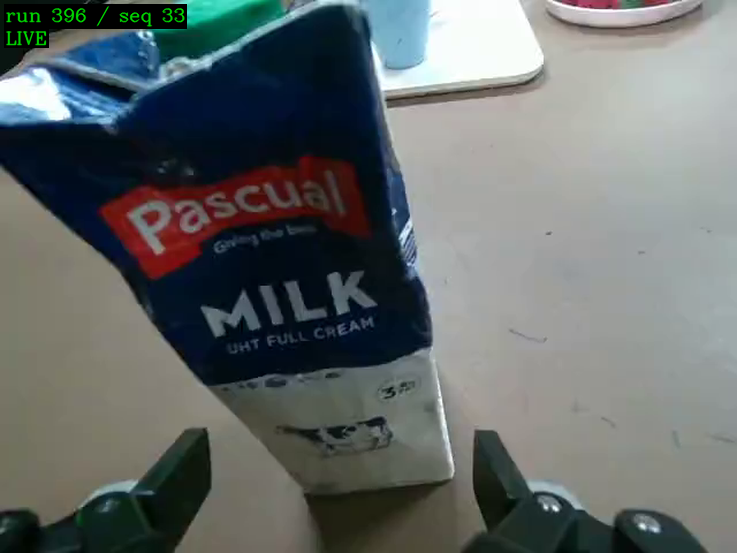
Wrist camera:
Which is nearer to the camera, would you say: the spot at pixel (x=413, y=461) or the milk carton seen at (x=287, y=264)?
milk carton seen at (x=287, y=264)
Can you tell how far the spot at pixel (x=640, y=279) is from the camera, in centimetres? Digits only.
26.5
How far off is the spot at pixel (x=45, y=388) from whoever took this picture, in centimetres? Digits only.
28.2
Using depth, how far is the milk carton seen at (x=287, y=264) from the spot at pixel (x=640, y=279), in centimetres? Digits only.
24.3
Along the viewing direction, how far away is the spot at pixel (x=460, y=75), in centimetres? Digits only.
45.8
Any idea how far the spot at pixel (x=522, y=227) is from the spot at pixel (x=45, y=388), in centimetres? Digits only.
33.1
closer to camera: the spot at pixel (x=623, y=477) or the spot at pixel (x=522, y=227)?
spot at pixel (x=623, y=477)
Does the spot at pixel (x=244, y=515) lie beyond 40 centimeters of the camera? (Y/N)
N
